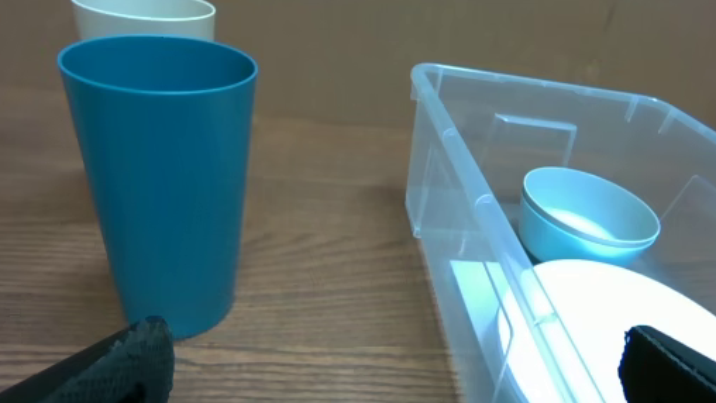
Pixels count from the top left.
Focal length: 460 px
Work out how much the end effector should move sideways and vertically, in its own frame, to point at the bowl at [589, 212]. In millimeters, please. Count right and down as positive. [188, 159]
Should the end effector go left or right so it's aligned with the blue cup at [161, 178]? left
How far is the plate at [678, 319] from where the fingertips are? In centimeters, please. 32.5
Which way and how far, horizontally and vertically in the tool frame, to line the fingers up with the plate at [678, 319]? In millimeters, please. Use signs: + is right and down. [206, 169]
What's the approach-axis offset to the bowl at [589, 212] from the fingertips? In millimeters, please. 326
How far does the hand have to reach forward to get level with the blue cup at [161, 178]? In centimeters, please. 12.5
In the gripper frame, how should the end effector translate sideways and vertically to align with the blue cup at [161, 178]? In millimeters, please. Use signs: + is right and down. [-114, 23]
